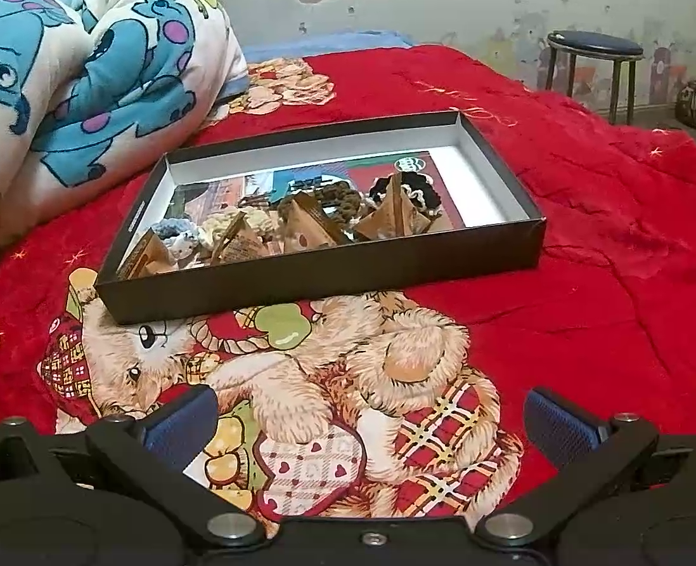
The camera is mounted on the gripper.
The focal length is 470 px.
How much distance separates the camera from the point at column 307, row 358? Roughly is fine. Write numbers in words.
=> twenty-eight centimetres
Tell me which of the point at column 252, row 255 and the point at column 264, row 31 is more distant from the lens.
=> the point at column 264, row 31
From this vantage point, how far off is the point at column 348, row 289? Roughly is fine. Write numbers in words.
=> thirty-two centimetres
